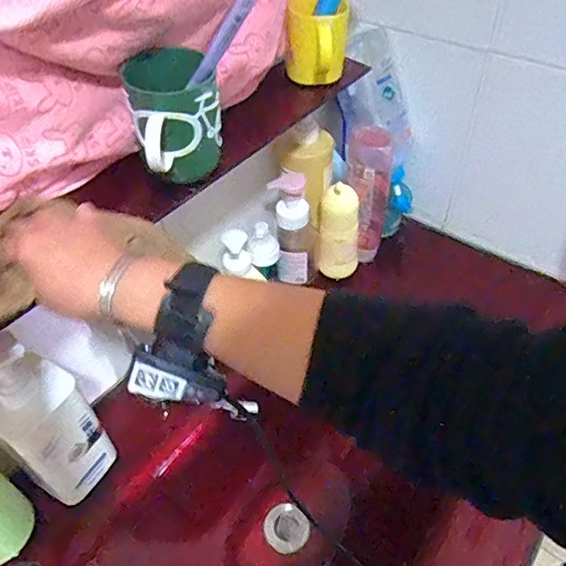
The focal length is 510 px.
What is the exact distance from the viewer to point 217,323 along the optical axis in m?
0.332

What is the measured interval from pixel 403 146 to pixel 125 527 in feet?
2.218

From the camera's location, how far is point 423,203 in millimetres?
898

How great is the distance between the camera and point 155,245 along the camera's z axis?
0.448 metres

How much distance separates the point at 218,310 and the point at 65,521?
0.413m

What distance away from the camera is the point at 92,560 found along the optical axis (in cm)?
58.4

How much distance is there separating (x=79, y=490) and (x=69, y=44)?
46.2cm

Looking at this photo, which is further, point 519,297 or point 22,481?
point 519,297

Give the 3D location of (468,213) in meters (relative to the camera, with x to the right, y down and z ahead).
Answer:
(0.316, -0.119, 0.867)

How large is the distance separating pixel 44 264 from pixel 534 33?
0.618 m

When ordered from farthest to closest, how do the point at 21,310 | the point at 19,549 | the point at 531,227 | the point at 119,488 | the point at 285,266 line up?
the point at 531,227 → the point at 285,266 → the point at 119,488 → the point at 19,549 → the point at 21,310

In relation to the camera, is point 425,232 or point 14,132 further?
point 425,232

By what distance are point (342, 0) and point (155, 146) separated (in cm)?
31.2

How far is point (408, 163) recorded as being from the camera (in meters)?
0.850

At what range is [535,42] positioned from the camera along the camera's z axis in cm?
63.8

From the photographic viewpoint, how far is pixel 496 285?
0.881 metres

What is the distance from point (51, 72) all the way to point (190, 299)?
0.224m

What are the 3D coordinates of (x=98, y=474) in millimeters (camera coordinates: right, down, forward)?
(-215, 223, 592)

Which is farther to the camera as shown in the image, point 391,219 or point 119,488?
point 391,219

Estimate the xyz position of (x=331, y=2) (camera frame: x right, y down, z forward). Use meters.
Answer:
(0.055, -0.315, 0.572)

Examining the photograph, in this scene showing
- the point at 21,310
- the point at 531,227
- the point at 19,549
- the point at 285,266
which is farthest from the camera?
the point at 531,227

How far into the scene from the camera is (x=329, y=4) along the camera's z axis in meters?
0.573

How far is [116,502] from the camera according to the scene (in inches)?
24.36
